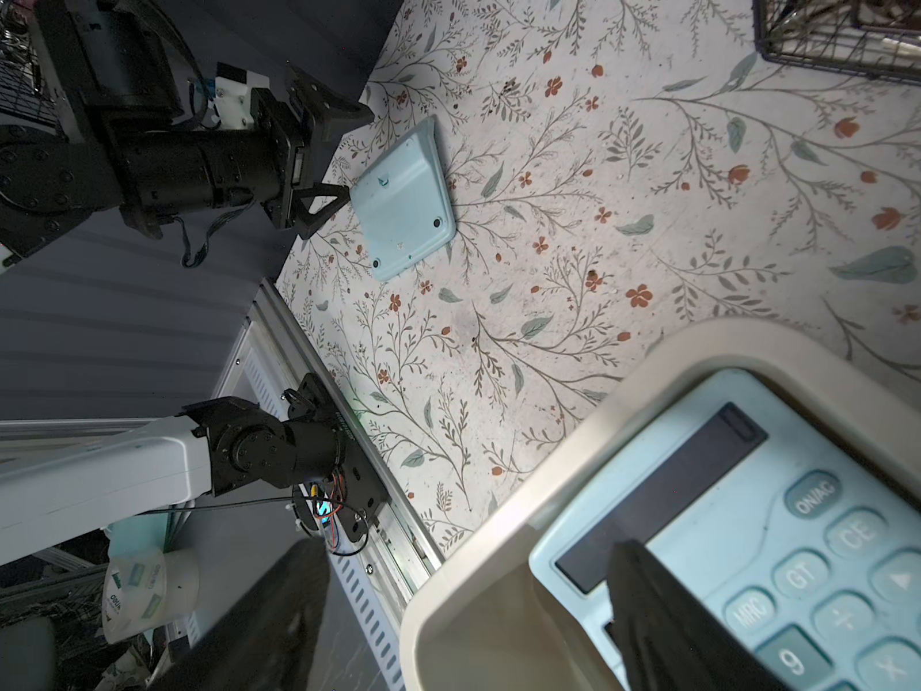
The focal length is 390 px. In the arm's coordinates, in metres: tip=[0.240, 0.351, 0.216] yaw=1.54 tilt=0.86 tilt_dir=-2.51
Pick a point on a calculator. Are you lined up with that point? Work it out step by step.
Calculator: pixel (847, 588)
Spot straight below the gripper: (586, 501)
Gap right in the image ≈ 0.079 m
Gap up in the image ≈ -0.018 m
Image right, in the arm's axes = (cos(yaw), sin(yaw)) = (cos(1.54), sin(1.54)) = (0.031, 1.000)
Image up, in the arm's axes = (-sin(yaw), cos(yaw)) = (-1.000, 0.031)
Move = gap right × image right + gap up × image up = 0.079 × (0.031, 1.000) + (-0.018) × (-1.000, 0.031) = (0.020, 0.078) m
Goal = tip + move = (0.240, 0.351) + (0.020, 0.078) = (0.260, 0.429) m
Distance to move = √(0.020² + 0.078²) = 0.081 m
Lined up (within 0.02 m)? 0.081 ≥ 0.02, so no
